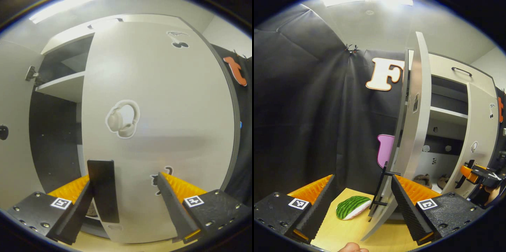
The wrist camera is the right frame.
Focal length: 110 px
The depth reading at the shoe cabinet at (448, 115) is forty-four centimetres.
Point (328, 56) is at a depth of forty-six centimetres.
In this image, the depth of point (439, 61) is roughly thirty-seven centimetres.
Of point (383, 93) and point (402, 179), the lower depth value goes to point (402, 179).
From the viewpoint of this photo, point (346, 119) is sixty-eight centimetres away.
